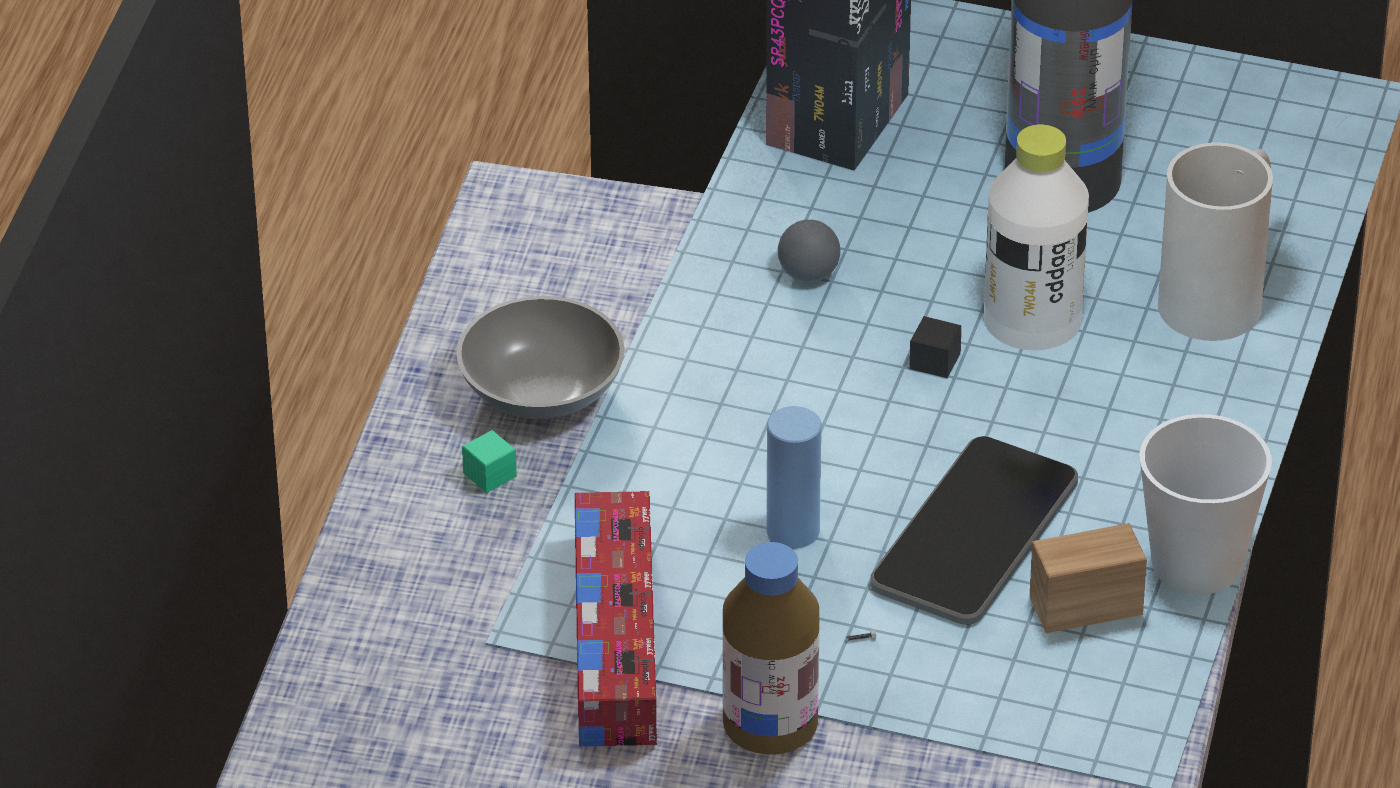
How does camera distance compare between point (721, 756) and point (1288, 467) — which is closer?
point (721, 756)

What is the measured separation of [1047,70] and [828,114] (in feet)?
0.54

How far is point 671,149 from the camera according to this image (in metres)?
3.85

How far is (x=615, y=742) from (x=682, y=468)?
240mm

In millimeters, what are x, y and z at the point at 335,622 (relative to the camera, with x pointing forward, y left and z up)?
(3107, 216, -135)

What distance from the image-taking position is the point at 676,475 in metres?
3.20

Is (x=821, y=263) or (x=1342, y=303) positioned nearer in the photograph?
(x=821, y=263)

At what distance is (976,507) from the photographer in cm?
316.4

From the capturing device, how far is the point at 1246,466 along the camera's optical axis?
3.11m

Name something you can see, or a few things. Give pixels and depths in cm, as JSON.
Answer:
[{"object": "cube", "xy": [489, 461], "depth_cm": 317.7}, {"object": "block", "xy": [1087, 578], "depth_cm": 307.2}]

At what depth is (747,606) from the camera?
296.3 centimetres

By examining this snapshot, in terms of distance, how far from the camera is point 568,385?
3.25 m

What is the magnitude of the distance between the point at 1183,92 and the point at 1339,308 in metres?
0.39

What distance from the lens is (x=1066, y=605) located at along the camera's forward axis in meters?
3.08

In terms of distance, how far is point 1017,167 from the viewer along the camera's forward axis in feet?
10.56

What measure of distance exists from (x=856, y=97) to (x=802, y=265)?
13.3 centimetres

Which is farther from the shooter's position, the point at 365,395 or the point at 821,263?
the point at 365,395

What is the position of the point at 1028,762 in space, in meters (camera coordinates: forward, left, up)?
(3.018, -0.189, -0.212)
